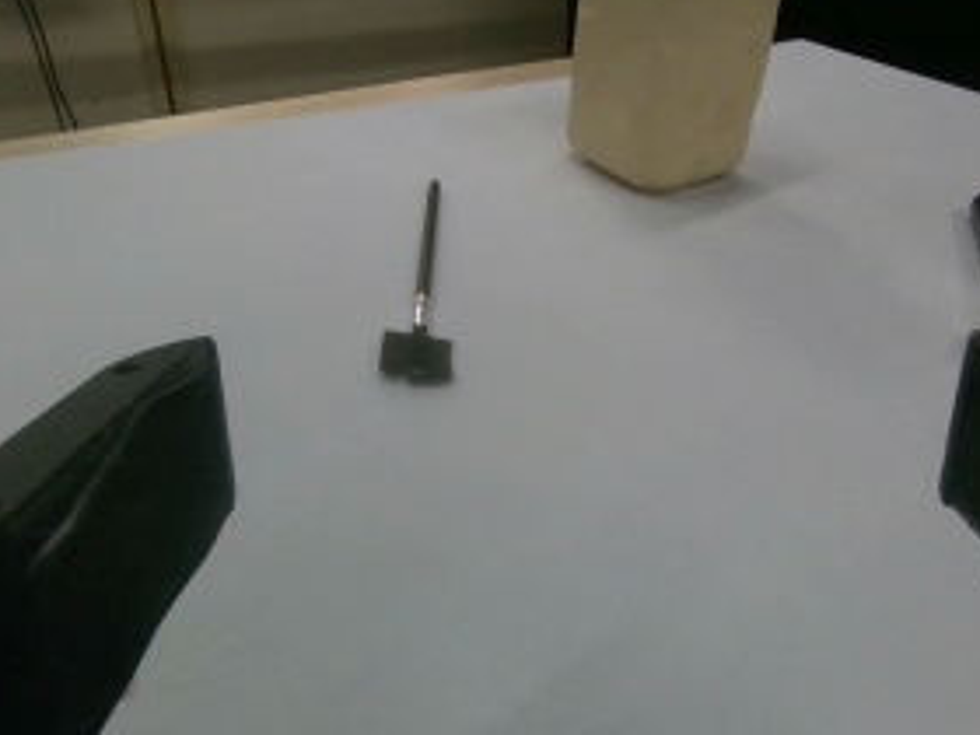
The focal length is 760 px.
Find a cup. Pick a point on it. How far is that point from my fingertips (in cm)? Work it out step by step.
Where the fingertips would meet: pixel (576, 366), depth ≈ 11.4 cm
Cup: pixel (677, 5), depth ≈ 34.4 cm
Ahead = object depth - fingertip depth = 34.4 - 11.4 = 23.0 cm
Right of the fingertips ≈ 6.5 cm
Down from the fingertips ≈ -14.9 cm
Total distance = √(ahead² + right² + down²) = √(23.0² + 6.5² + (-14.9)²) = 28.2 cm
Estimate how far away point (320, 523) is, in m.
0.210
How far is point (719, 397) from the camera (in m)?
0.265
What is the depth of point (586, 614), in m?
0.191
